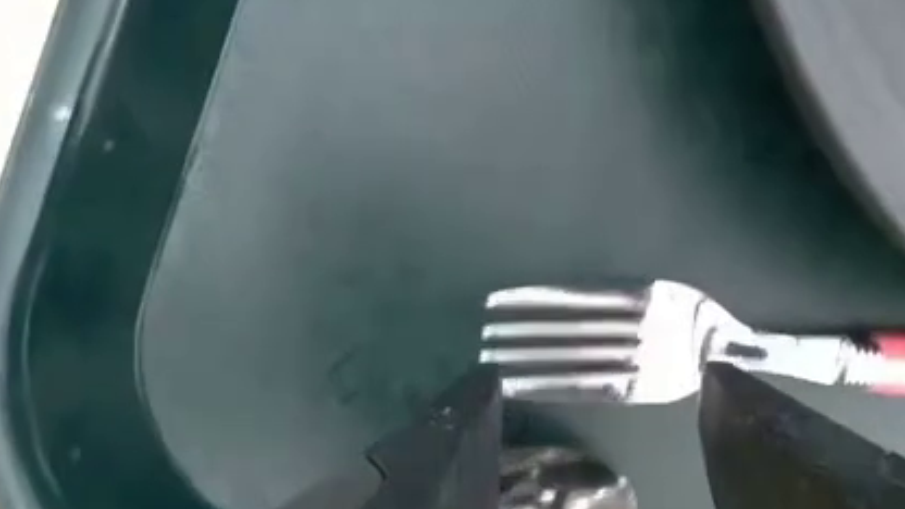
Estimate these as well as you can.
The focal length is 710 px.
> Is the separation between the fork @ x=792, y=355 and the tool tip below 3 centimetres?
no
